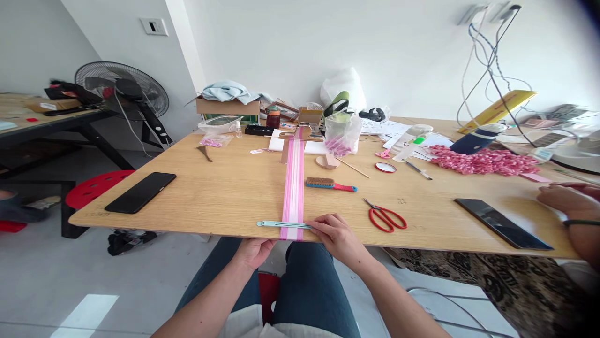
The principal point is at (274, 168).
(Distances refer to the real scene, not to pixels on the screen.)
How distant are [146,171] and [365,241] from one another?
0.665 metres

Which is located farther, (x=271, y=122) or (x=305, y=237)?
(x=271, y=122)

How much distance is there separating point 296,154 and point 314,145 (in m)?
0.257

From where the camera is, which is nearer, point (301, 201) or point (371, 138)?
point (301, 201)

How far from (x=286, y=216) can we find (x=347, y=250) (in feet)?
0.469

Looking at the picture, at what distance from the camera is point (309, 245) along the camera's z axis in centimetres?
53.3

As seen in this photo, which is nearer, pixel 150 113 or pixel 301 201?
pixel 301 201

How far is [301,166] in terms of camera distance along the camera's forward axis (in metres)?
0.426

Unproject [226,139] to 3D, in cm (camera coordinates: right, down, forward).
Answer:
(-22.7, -18.1, 69.9)

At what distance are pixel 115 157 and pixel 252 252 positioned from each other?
1459 mm

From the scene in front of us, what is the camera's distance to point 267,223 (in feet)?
1.121

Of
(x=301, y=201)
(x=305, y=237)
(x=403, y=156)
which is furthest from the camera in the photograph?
(x=403, y=156)

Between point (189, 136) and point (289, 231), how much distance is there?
708 mm

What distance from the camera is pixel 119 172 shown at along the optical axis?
0.968 metres

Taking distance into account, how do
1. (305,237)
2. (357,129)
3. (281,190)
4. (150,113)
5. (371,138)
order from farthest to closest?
(150,113) > (371,138) > (357,129) > (281,190) > (305,237)

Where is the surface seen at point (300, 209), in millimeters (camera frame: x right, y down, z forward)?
(67, 134, 363)

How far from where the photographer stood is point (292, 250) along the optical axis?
1.836 ft

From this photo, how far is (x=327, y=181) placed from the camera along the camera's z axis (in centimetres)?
44.2

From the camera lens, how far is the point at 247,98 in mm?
704

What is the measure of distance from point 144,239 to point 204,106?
3.702 feet

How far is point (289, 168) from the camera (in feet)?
1.386

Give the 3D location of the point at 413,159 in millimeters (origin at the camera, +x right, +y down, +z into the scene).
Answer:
(614, -50, 645)

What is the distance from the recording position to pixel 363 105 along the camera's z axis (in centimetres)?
104.5
